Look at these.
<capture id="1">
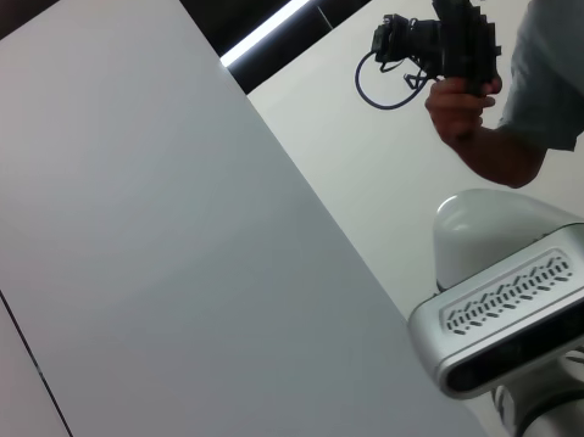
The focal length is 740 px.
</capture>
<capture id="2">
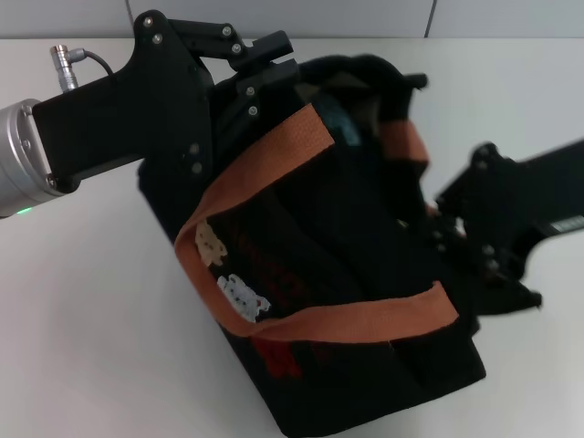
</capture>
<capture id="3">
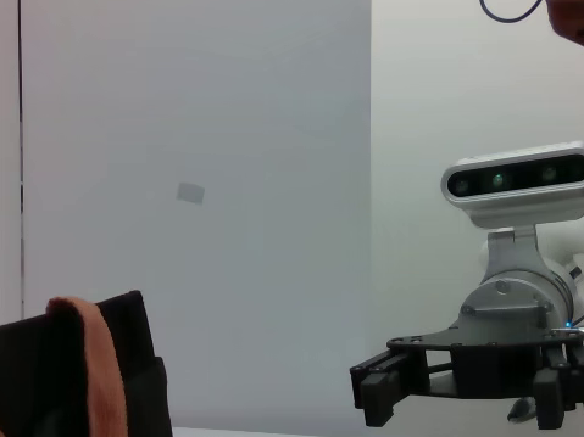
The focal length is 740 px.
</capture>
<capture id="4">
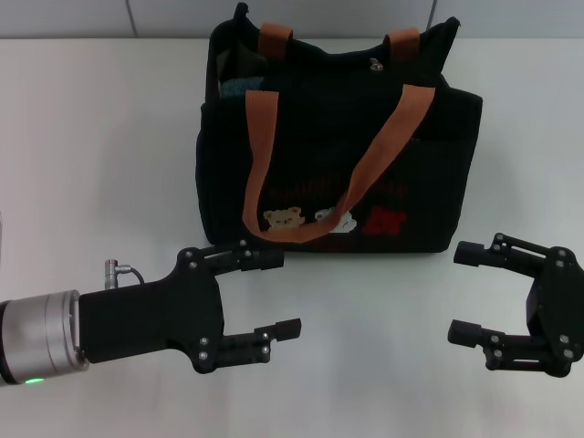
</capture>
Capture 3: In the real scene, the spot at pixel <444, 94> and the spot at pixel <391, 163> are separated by 23cm, point to point.
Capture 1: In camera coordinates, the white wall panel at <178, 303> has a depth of 88cm.
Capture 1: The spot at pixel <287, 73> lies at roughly 255cm from the camera.
